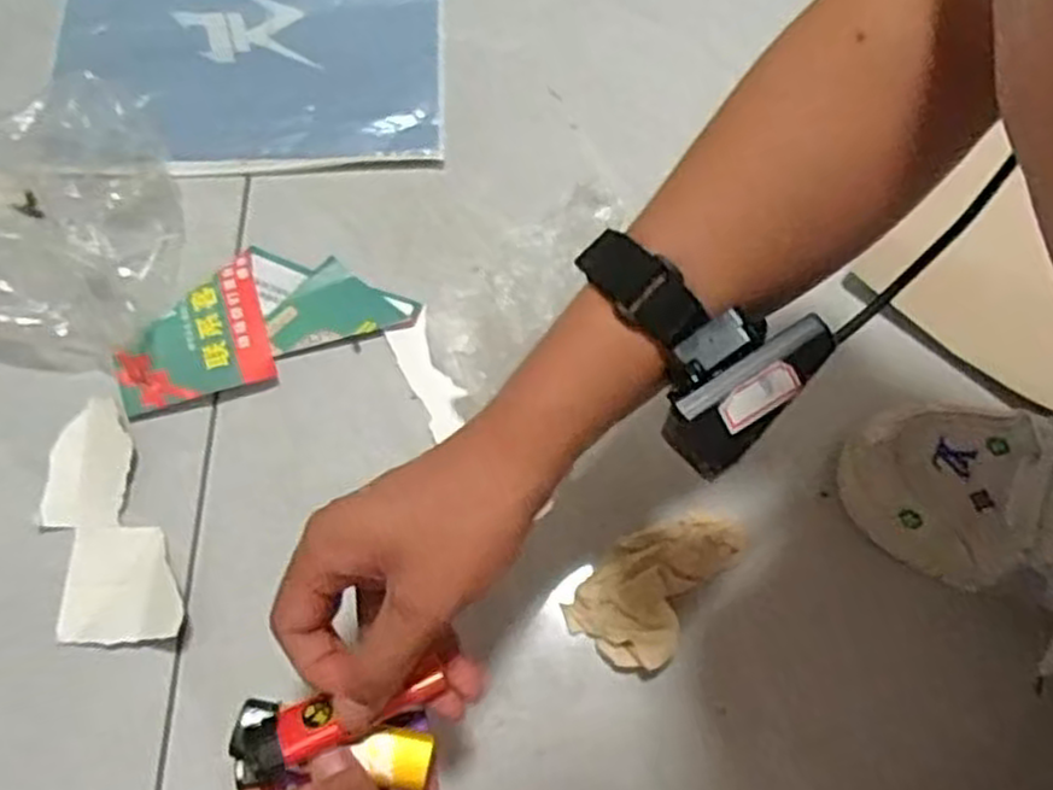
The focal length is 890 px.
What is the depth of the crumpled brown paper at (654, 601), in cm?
48.7
